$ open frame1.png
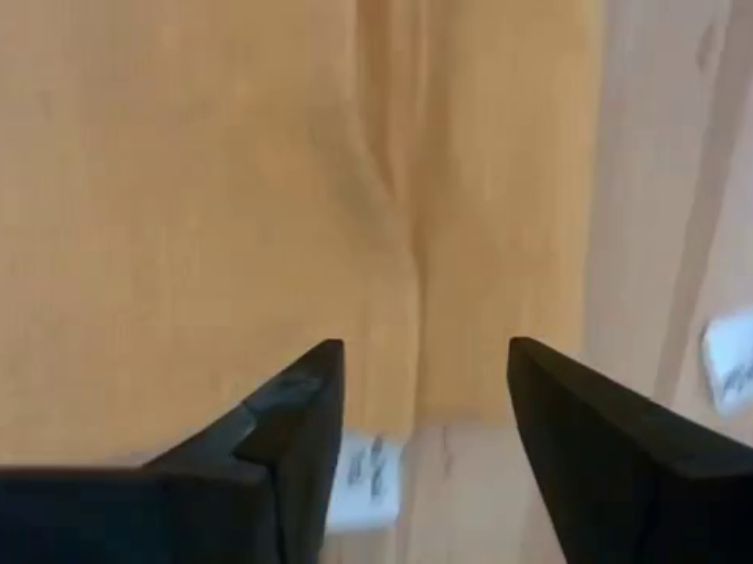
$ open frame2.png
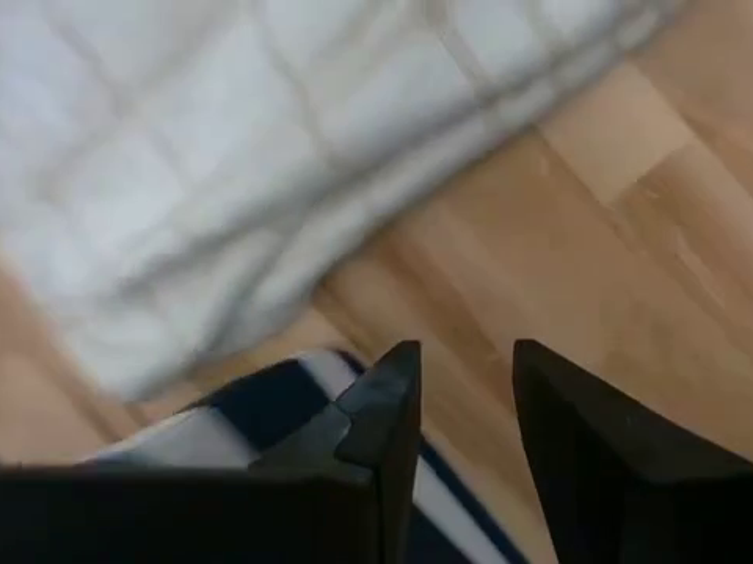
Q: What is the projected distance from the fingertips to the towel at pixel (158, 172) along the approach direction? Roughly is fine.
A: 6 inches
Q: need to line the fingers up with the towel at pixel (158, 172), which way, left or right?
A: left
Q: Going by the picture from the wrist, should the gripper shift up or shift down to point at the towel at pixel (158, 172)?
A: up
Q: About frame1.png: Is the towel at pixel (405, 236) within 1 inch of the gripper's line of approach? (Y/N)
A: Y
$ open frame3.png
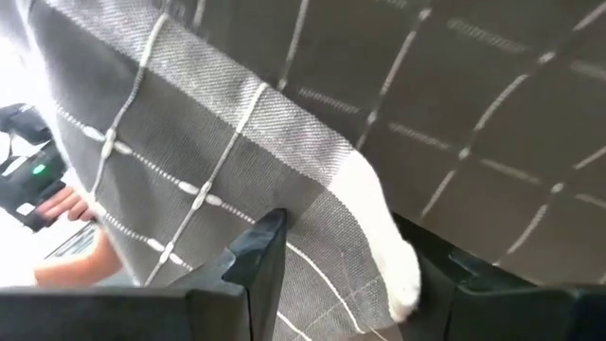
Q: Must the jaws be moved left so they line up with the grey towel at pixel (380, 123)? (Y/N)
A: N
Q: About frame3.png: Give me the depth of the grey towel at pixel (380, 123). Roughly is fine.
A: 4 inches
